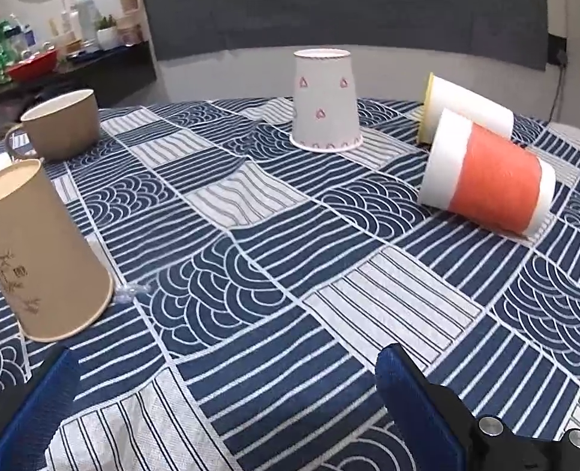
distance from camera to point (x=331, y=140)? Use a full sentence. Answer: Looking through the camera, point (x=331, y=140) is about 13.4 in away.
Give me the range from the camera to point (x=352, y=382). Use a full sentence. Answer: The camera is separated from point (x=352, y=382) by 6.1 in.
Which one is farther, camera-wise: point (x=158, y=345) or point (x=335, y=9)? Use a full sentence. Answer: Of point (x=158, y=345) and point (x=335, y=9), the one with the larger depth is point (x=335, y=9).
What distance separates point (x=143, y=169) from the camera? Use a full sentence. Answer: The photo places point (x=143, y=169) at a depth of 13.3 in.
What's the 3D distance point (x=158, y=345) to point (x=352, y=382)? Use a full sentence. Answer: A string stretched from point (x=158, y=345) to point (x=352, y=382) would measure 3.8 in.
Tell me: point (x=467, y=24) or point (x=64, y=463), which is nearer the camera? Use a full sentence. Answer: When point (x=467, y=24) and point (x=64, y=463) are compared by distance to the camera, the closer is point (x=64, y=463).
